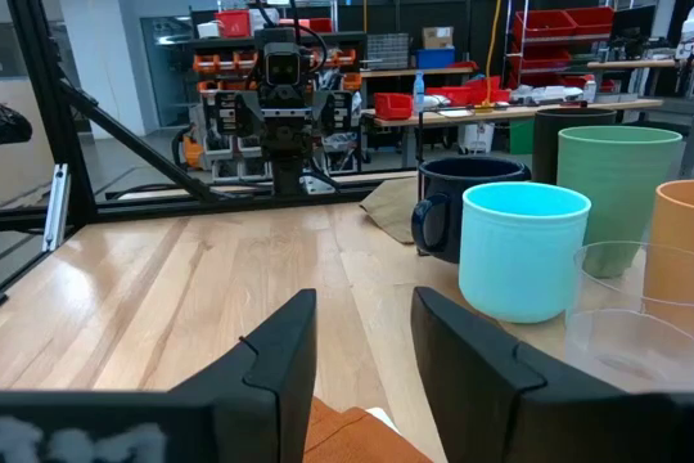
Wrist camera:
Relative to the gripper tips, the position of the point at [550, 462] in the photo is lower.
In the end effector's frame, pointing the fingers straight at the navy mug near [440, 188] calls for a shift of 9.9 cm right and 4.2 cm down.
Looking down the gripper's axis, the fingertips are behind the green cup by 22.5 cm.
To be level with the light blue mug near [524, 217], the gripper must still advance 16.1 cm.
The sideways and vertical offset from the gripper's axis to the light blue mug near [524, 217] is 12.1 cm right and 3.0 cm down.
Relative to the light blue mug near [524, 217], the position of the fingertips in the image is lower.
